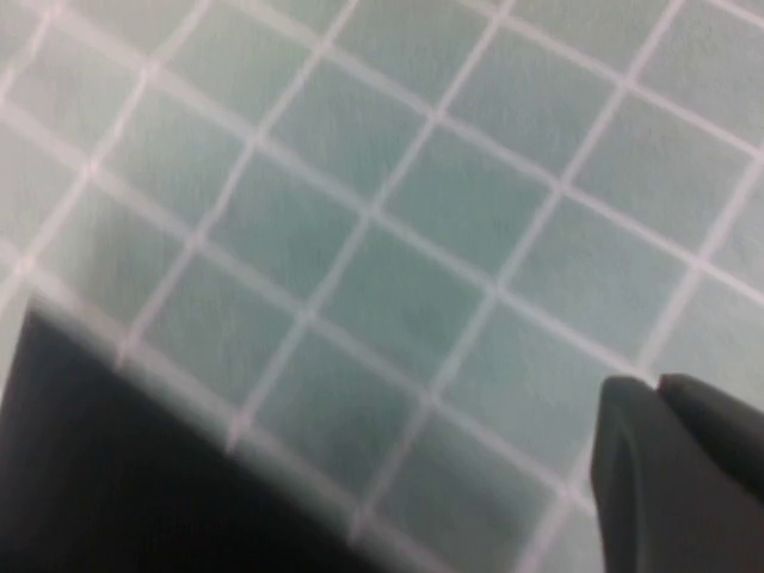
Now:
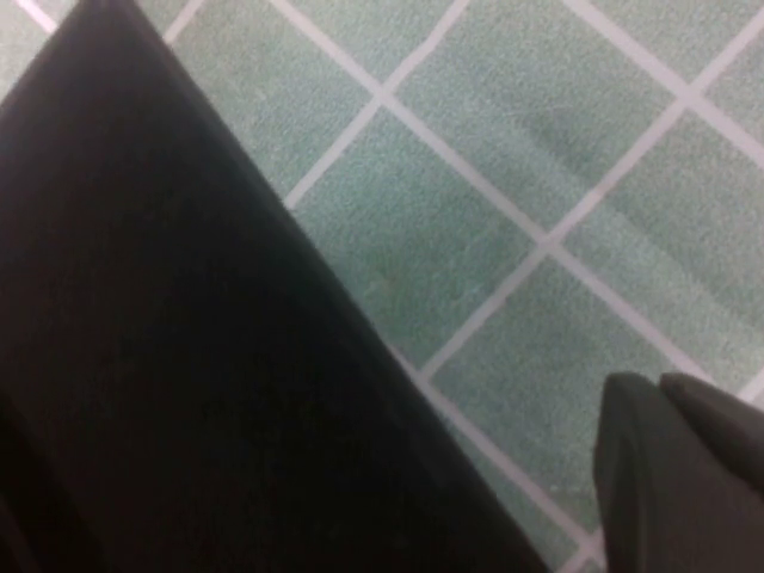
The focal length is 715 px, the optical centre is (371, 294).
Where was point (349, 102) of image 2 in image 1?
[286, 322]
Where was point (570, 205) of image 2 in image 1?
[438, 367]
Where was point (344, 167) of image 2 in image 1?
[289, 365]
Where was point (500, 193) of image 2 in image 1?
[393, 366]
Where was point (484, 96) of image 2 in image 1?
[371, 306]
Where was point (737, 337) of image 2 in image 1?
[556, 435]
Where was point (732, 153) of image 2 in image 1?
[528, 319]
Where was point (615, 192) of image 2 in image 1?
[464, 354]
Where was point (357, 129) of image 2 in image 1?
[294, 339]
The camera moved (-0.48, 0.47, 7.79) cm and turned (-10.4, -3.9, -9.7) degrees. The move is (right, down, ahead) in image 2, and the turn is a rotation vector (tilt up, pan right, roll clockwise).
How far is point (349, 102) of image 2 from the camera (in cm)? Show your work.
In image 1: (286, 322)
Lens distortion: small
Corrected for the turn = (286, 322) rotated by (10.4, 3.9, 9.7) degrees = (342, 182)
Shift in y = 182 - 102 = 80 px
Pixels from centre = 182 - 294 = -112 px
Depth = (focal length · move down - pixels from centre · move ahead) / shift = (715 · 0.47 - (-112) · 7.79) / 80 = (336.05 - (-872.48)) / 80 = 1208.53 / 80 = 15.1 cm
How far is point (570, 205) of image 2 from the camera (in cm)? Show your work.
In image 1: (438, 367)
Lens distortion: small
Corrected for the turn = (438, 367) rotated by (10.4, 3.9, 9.7) degrees = (485, 252)
Shift in x = 485 - 570 = -85 px
Pixels from centre = 485 - 371 = 114 px
Depth = (focal length · move right - pixels from centre · move ahead) / shift = (715 · (-0.48) - 114 · 7.79) / (-85) = (-343.2 - 888.06) / (-85) = -1231.26 / (-85) = 14.5 cm
